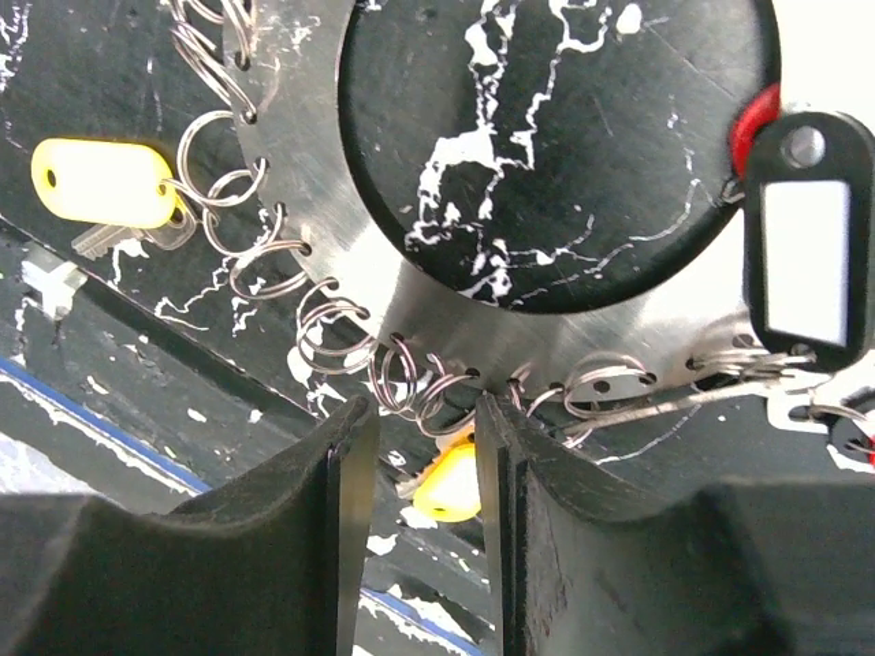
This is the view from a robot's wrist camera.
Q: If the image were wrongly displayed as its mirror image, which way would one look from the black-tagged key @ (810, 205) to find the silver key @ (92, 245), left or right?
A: right
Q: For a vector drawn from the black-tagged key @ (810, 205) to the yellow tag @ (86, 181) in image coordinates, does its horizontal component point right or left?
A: left
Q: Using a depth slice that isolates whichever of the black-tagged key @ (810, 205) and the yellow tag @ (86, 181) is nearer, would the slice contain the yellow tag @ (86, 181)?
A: no
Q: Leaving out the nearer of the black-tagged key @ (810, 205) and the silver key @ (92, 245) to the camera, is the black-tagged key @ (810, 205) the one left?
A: no
